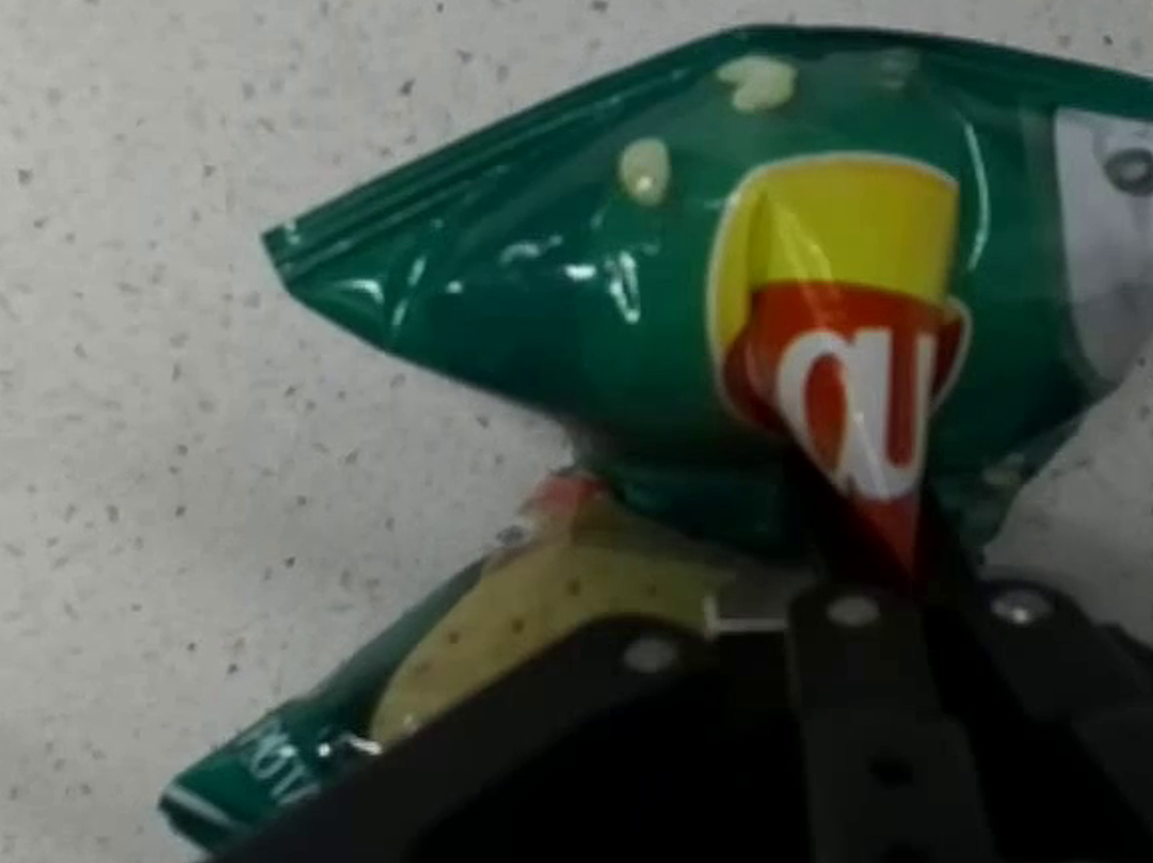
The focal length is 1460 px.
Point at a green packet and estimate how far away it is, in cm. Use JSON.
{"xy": [675, 323], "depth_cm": 15.6}
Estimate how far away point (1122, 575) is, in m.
0.251
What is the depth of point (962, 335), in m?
0.153
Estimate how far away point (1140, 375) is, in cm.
24.2
